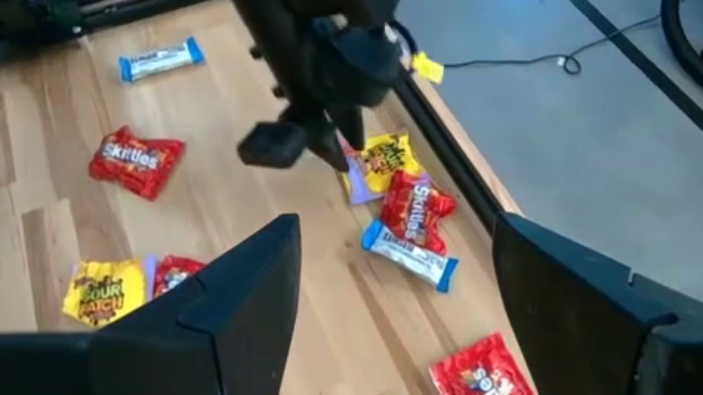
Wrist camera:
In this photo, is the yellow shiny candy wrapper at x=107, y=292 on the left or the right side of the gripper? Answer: left
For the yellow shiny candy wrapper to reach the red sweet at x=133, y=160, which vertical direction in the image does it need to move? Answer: up
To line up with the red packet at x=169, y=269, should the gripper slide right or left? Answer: left
